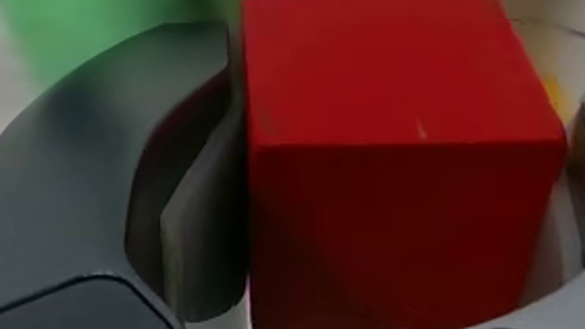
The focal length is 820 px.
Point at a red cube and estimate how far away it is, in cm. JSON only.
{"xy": [407, 146], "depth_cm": 9.2}
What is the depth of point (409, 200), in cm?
9.7
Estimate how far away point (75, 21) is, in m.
0.137
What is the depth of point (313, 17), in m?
0.114
